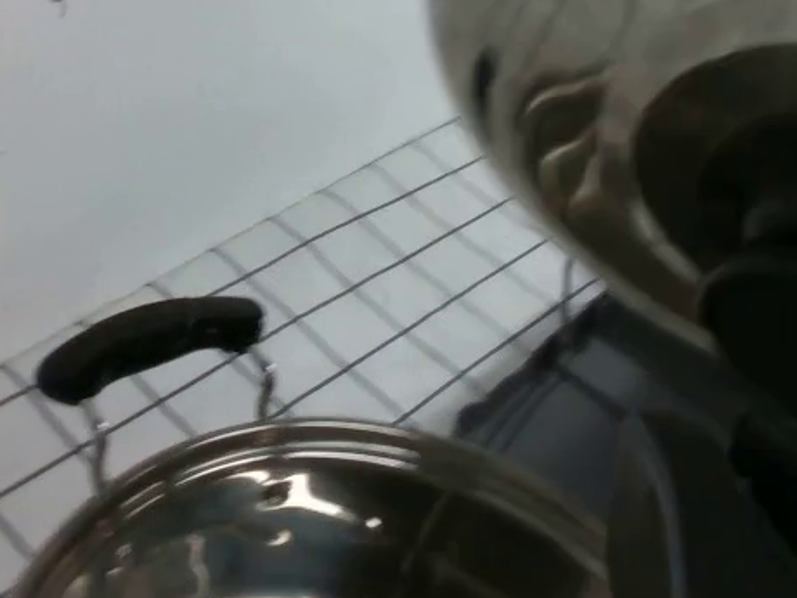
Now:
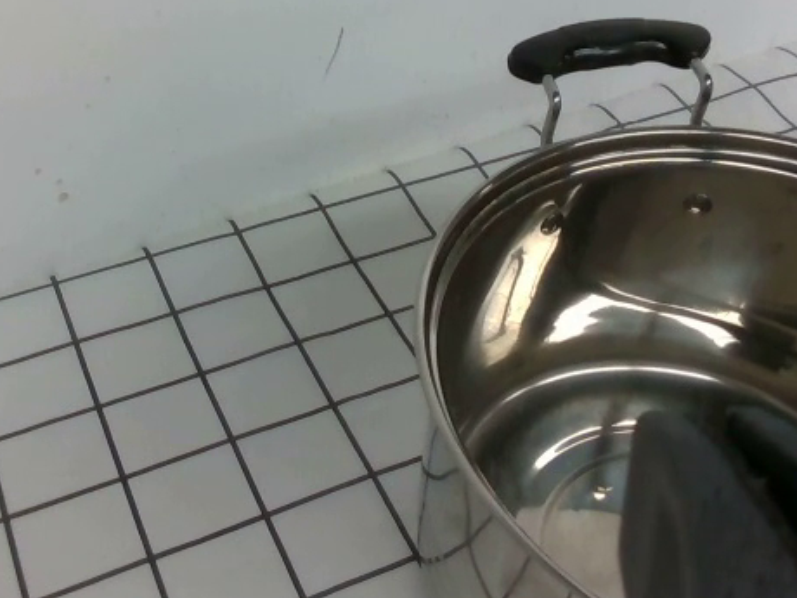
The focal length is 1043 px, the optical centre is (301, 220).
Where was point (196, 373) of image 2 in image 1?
out of view
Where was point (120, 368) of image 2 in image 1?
out of view
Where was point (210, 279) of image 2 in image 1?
out of view
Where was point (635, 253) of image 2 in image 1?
[211, 560]
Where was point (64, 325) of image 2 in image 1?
out of view
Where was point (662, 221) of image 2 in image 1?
[238, 524]
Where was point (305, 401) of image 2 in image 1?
out of view
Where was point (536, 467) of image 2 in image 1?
out of view
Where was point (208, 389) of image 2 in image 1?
out of view
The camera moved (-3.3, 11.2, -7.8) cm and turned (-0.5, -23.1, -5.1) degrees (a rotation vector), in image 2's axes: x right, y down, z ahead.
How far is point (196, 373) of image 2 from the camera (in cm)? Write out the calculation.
Match in image 1: out of view, so can't triangulate
Depth ≈ 51.2 cm
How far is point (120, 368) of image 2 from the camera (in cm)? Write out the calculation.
Match in image 1: out of view, so can't triangulate
Depth ≈ 51.4 cm
